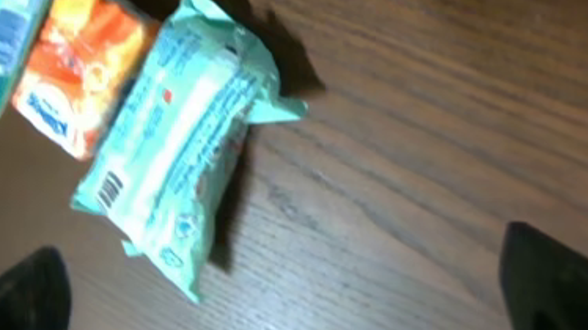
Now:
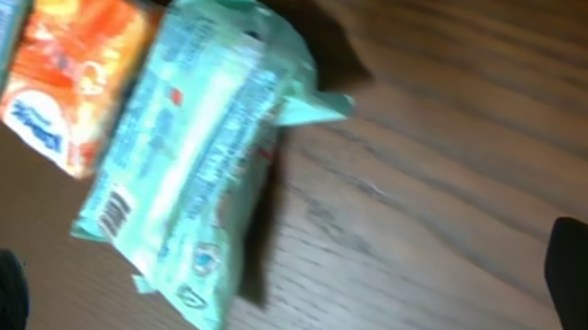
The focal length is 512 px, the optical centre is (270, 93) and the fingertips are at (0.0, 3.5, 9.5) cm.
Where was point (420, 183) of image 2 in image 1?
[358, 173]
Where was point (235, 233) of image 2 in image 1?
[209, 208]
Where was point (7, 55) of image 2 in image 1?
[24, 54]
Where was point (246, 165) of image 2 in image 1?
[220, 153]
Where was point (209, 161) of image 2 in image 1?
[191, 148]
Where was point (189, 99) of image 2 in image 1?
[177, 99]
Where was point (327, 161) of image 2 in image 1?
[286, 153]
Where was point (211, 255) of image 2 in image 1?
[189, 223]
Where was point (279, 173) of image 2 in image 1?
[246, 162]
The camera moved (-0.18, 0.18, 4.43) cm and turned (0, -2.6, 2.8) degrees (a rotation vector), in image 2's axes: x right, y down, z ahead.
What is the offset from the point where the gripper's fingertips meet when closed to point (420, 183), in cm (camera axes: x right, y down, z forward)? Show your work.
In image 1: (358, 173)
Lens distortion: small
Corrected for the turn = (358, 173) rotated by (0, 2.6, -2.8) degrees = (386, 169)
Parallax in x = 386 - 420 = -34 px
Pixels from centre = 386 - 270 = 116 px
Depth = (focal length · move right - pixels from centre · move ahead) / parallax = (512 · (-0.18) - 116 · 4.43) / (-34) = (-92.16 - 513.88) / (-34) = -606.04 / (-34) = 17.8 cm
Right of the camera = (x - centre x) · depth / focal length = (420 - 270) · 17.8 / 512 = 5.2 cm
Down from the camera = (y - centre y) · depth / focal length = (183 - 93) · 17.8 / 512 = 3.1 cm
Offset = (right, down, depth) - fingertips = (5.2, 3.1, 17.8) - (0.0, 3.5, 9.5) = (5.2, -0.4, 8.3) cm
Between the fingers? no
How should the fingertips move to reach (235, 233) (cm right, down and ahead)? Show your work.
In image 1: (209, 208)
Lens distortion: small
Corrected for the turn = (209, 208) rotated by (0, 2.6, -2.8) degrees = (238, 210)
Parallax in y = 210 - 233 = -23 px
Pixels from centre = 210 - 93 = 117 px
Depth = (focal length · move down - pixels from centre · move ahead) / parallax = (512 · 0.18 - 117 · 4.43) / (-23) = (92.16 - 518.31) / (-23) = -426.15 / (-23) = 18.5 cm
Right of the camera = (x - centre x) · depth / focal length = (235 - 270) · 18.5 / 512 = -1.3 cm
Down from the camera = (y - centre y) · depth / focal length = (233 - 93) · 18.5 / 512 = 5.1 cm
Offset = (right, down, depth) - fingertips = (-1.3, 5.1, 18.5) - (0.0, 3.5, 9.5) = (-1.3, 1.6, 9.0) cm
Between the fingers? no
